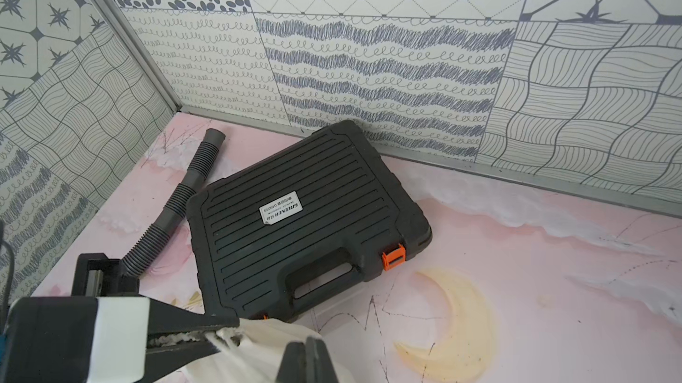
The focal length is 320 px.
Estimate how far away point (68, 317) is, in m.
0.120
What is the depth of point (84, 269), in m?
0.195
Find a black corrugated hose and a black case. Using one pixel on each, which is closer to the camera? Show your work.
Black corrugated hose: at (142, 255), depth ≈ 60.8 cm
Black case: at (358, 218), depth ≈ 50.2 cm
Depths: 50.2 < 60.8
Answer: black case
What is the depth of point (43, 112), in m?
0.663
